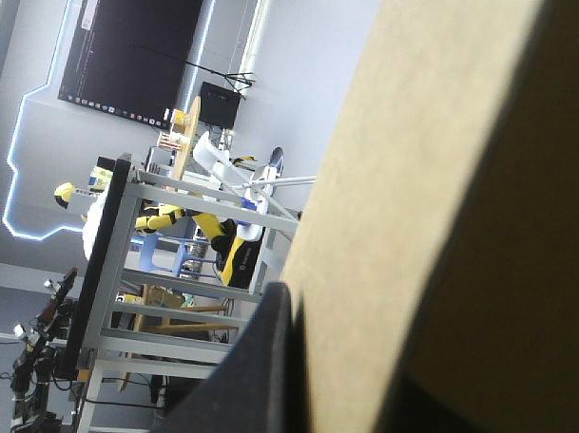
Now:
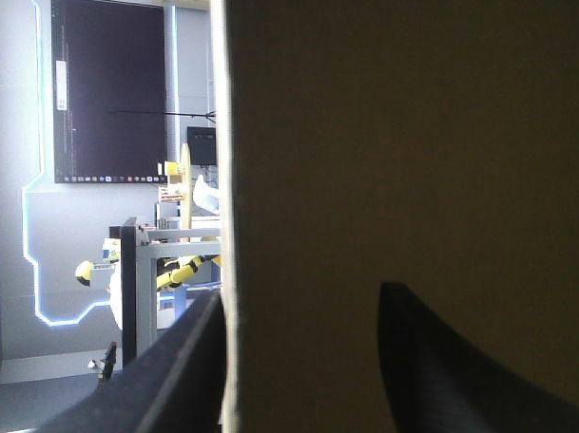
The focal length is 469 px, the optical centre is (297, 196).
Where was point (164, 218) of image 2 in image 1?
[156, 164]
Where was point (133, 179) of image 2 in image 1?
[136, 117]
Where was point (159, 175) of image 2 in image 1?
[163, 120]
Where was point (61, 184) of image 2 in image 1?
[63, 101]
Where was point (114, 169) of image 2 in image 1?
[120, 102]
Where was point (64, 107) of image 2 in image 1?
[87, 27]
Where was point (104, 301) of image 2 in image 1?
[74, 227]
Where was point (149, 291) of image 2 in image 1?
[126, 230]
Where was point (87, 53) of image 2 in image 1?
out of view
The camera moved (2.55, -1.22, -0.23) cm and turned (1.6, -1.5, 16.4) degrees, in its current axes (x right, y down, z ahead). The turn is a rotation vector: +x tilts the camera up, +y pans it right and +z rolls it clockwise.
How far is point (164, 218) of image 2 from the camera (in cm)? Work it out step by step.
Same point in image 1: (156, 164)
Lens distortion: small
Corrected for the turn = (156, 164) rotated by (-1.6, 1.5, -16.4) degrees = (168, 216)
Shift in x = 168 − 164 = 4 px, too small to triangulate
Depth by eye ≈ 385.3 cm
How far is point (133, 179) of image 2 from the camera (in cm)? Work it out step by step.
Same point in image 1: (136, 117)
Lens distortion: small
Corrected for the turn = (136, 117) rotated by (-1.6, 1.5, -16.4) degrees = (136, 177)
Shift in x = 136 − 133 = 3 px, too small to triangulate
Depth by eye ≈ 390.8 cm
